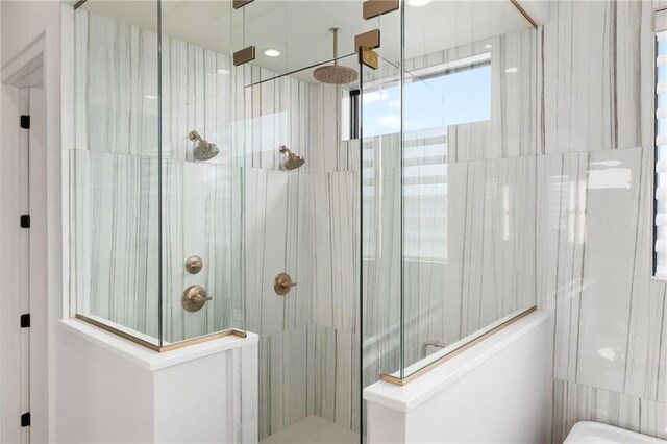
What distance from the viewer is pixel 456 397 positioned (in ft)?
3.59

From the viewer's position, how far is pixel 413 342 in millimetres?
1046

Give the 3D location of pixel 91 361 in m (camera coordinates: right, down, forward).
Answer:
(-0.84, 0.48, 1.51)

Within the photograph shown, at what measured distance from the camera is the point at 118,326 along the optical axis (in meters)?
1.47

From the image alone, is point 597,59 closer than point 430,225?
No

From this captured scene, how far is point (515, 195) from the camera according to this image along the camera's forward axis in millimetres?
1610

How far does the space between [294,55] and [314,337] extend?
94cm

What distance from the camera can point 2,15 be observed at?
2.33 metres

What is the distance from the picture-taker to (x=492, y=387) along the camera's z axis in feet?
4.14

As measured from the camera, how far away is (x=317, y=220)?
1.46 meters

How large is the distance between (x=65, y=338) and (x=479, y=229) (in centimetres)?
158

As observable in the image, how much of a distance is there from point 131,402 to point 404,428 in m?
0.82

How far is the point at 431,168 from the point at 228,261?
715mm

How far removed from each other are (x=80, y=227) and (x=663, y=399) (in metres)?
2.17

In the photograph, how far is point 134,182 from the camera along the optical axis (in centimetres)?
146

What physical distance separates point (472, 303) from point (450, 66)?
712mm

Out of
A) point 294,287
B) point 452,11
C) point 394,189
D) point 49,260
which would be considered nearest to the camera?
point 394,189

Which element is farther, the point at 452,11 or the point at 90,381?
the point at 90,381

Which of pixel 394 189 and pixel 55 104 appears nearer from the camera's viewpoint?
pixel 394 189

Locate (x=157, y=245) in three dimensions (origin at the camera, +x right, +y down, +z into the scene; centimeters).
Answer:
(-52, 7, 130)

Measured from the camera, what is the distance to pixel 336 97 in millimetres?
1324

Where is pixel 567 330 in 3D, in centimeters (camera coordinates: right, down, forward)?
(88, 41, 163)

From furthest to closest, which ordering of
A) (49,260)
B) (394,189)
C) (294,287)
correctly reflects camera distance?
1. (49,260)
2. (294,287)
3. (394,189)
